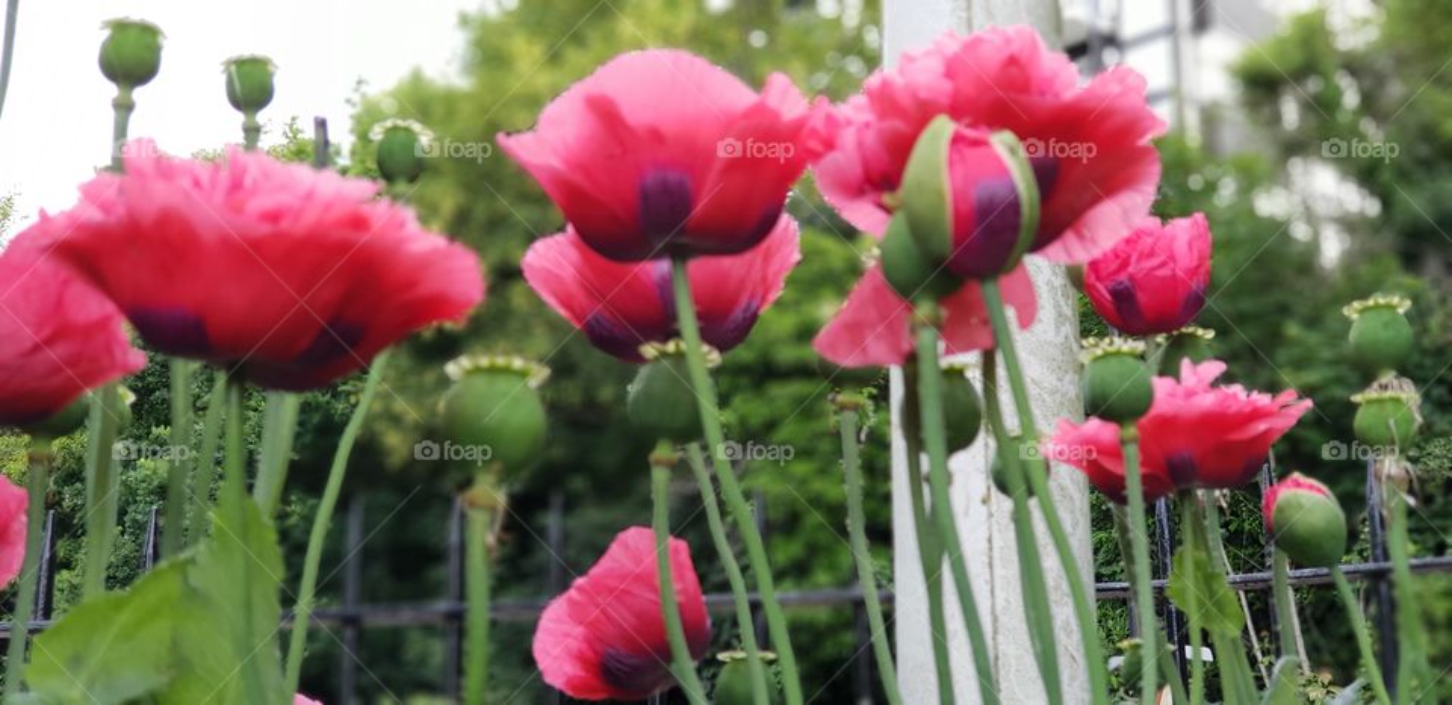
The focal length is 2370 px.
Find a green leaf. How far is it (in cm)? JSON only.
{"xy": [1204, 592], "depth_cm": 68.5}
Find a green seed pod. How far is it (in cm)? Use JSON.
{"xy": [495, 412], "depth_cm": 52.7}
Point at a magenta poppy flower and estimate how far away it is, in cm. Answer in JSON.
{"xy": [262, 263], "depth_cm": 54.2}
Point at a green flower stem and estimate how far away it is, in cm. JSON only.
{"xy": [325, 522], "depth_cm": 64.0}
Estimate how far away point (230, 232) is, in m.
0.538
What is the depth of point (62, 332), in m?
0.599
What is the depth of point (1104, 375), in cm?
65.3
